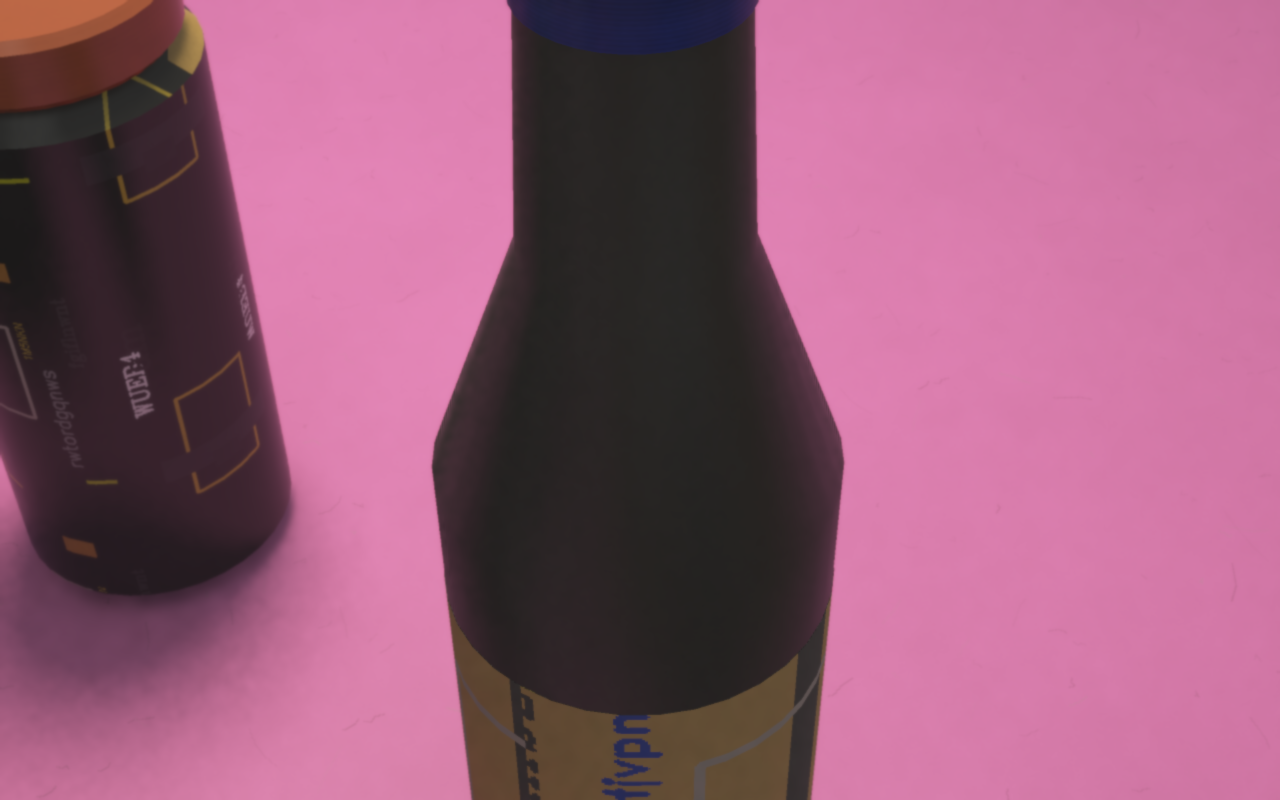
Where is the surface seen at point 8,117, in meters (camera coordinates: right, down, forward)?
(-0.117, -0.052, 0.329)

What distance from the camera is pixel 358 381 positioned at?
47.7 centimetres

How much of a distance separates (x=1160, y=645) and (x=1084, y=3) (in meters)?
0.29

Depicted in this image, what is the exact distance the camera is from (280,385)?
1.561 feet

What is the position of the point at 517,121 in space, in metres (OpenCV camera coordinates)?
(-0.015, -0.034, 0.214)

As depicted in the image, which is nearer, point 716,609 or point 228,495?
point 716,609

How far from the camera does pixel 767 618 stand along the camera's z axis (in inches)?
9.73

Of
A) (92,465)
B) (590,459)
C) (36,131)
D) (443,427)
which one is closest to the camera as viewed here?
(590,459)

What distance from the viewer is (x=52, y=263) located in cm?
34.7

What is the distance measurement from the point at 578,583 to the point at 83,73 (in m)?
0.16

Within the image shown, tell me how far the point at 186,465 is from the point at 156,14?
10.5 centimetres

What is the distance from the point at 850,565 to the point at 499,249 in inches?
6.09

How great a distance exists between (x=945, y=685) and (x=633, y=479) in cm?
19.2

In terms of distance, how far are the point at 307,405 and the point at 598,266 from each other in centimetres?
26.8

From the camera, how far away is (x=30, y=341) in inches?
14.22

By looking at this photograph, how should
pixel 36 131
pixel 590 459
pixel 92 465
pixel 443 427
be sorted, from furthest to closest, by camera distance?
pixel 92 465, pixel 36 131, pixel 443 427, pixel 590 459

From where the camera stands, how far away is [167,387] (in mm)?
377

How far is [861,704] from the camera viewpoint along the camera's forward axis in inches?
15.60

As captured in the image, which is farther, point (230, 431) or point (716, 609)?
point (230, 431)

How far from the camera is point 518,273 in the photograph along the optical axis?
22.8 cm

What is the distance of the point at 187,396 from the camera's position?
38.2 centimetres

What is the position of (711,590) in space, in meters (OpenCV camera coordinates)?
(0.010, 0.025, 0.237)

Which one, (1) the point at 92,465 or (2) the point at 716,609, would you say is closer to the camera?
(2) the point at 716,609
